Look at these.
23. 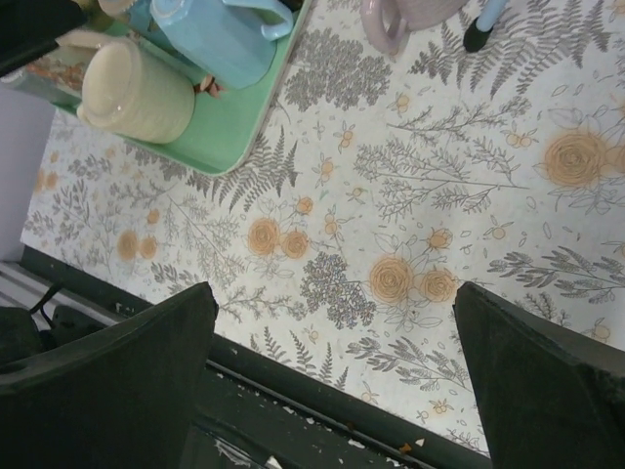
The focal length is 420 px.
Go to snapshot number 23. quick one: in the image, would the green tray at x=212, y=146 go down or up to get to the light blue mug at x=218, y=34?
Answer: Up
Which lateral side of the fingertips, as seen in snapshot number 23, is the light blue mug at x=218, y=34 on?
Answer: Left
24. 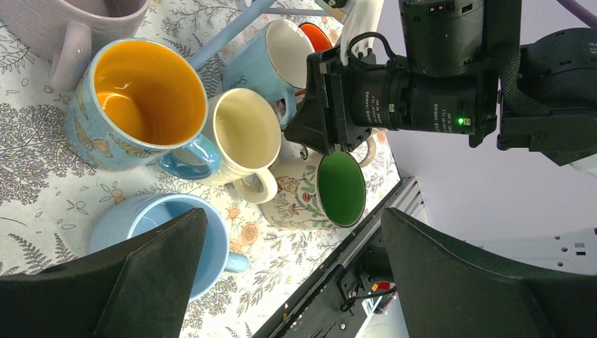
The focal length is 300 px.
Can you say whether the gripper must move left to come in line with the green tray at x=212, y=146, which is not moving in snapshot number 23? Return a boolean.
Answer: True
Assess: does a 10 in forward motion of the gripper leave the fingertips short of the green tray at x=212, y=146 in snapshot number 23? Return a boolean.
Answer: True
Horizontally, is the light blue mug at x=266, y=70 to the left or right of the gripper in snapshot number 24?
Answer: Left
